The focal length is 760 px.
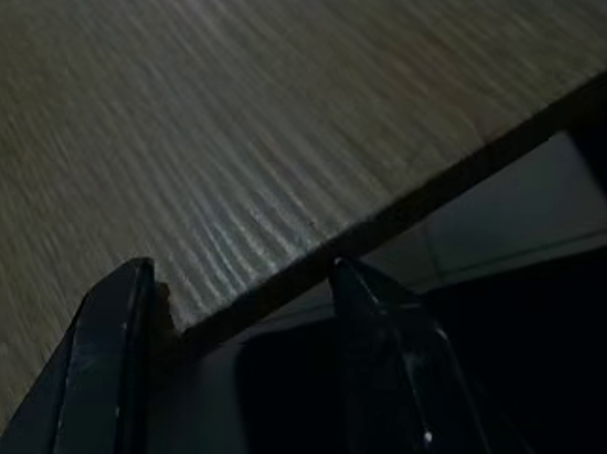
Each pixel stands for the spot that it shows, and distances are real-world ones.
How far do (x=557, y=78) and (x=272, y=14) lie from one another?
0.174 feet

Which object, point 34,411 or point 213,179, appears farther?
point 213,179

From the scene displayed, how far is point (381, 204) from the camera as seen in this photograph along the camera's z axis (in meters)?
0.118

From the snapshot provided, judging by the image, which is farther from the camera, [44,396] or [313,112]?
[313,112]

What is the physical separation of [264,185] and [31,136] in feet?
0.178

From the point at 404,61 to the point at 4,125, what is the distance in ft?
0.266

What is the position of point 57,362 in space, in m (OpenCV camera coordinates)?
(-0.027, 0.015, 0.081)

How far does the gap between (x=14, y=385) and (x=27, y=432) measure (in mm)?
46

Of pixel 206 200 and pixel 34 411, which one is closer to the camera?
pixel 34 411

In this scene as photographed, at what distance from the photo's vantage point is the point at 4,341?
121 millimetres

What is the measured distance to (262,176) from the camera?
124 mm

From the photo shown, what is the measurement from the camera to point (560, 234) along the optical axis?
0.914m

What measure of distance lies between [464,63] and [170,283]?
0.060 metres

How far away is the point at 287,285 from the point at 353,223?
0.014 meters

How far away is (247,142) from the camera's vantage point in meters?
0.130

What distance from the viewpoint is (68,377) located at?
0.078 metres

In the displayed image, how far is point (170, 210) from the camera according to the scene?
0.125 metres

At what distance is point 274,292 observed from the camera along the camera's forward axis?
0.381 feet

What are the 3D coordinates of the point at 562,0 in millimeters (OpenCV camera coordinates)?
(42, -37, 129)

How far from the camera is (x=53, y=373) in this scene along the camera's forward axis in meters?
0.079

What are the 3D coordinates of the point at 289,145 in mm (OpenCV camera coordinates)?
(-3, -13, 127)
